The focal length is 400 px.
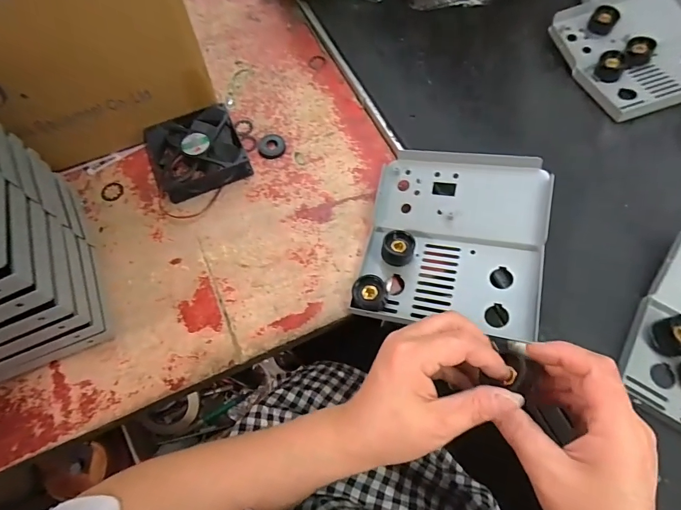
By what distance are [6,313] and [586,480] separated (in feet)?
1.187

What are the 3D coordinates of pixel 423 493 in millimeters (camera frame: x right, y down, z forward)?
(82, 236, 397)

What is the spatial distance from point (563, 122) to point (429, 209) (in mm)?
201

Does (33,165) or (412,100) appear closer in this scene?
(33,165)

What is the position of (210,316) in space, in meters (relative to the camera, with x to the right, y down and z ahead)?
(-0.119, 0.056, 0.370)

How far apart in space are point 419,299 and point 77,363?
30.6 cm

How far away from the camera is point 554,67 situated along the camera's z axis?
49.5 centimetres

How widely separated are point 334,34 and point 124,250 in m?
0.368

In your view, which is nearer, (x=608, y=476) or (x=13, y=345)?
(x=608, y=476)

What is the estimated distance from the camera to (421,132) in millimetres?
452

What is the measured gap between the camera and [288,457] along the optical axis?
0.264 m

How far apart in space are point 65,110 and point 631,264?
0.552 m

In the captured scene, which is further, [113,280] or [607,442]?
[113,280]

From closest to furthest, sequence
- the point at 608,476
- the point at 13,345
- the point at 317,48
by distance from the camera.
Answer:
the point at 608,476, the point at 13,345, the point at 317,48

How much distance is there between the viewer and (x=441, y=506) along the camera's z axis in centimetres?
39.4

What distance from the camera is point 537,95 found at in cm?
47.0

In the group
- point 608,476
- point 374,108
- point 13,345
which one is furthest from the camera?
point 374,108

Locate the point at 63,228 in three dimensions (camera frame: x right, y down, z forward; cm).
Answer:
(-22.7, -2.1, 33.2)

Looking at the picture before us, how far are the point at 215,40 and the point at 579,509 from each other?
60.1 centimetres

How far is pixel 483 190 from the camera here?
0.384m

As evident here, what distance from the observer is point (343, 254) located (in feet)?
1.309

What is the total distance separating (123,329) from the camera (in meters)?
0.368

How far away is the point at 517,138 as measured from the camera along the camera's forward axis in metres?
0.448
